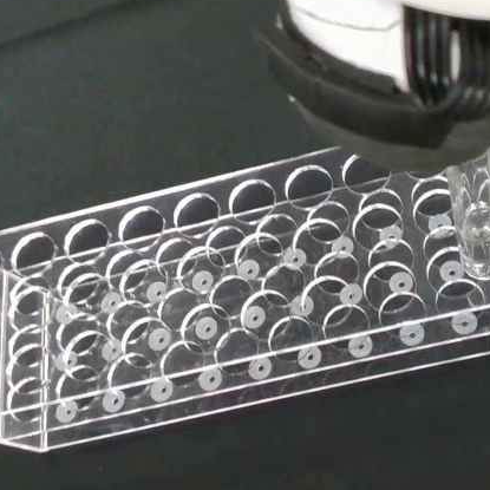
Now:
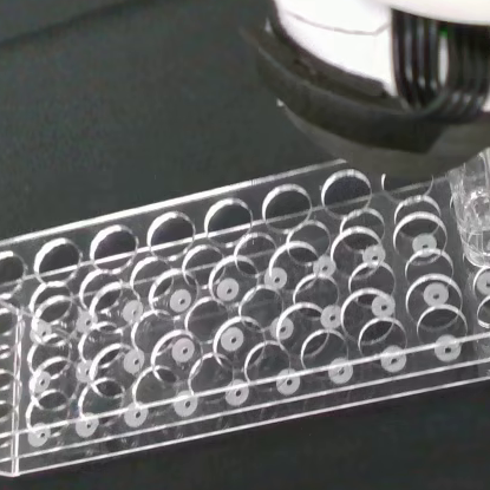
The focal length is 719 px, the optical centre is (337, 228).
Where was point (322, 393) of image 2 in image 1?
[343, 365]
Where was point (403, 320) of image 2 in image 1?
[422, 293]
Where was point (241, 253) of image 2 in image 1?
[264, 230]
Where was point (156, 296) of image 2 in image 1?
[181, 275]
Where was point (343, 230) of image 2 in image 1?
[362, 208]
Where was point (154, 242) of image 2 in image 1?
[179, 222]
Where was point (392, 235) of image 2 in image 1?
[412, 210]
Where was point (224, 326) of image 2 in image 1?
[248, 302]
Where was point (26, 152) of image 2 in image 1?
[48, 142]
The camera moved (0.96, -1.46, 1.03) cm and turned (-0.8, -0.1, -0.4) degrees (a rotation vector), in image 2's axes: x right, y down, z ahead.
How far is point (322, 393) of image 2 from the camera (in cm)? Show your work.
Match in image 1: (343, 365)
Lens distortion: small
Without the rotation = (343, 365) rotated by (0.8, 0.1, 0.4) degrees = (343, 355)
Shift in y = 355 - 393 = -38 px
Pixels from centre = 355 - 228 = 127 px
Depth = (focal length * move down - pixels from centre * move ahead) / shift = (719 * (-1.46) - 127 * 1.03) / (-38) = (-1049.74 - 130.81) / (-38) = -1180.55 / (-38) = 31.1 cm
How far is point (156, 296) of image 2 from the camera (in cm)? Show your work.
Match in image 1: (181, 275)
Lens distortion: small
Without the rotation = (181, 275) rotated by (0.8, 0.1, 0.4) degrees = (182, 264)
Shift in y = 264 - 296 = -32 px
Pixels from centre = 264 - 228 = 36 px
Depth = (focal length * move down - pixels from centre * move ahead) / shift = (719 * (-1.46) - 36 * 1.03) / (-32) = (-1049.74 - 37.08) / (-32) = -1086.82 / (-32) = 34.0 cm
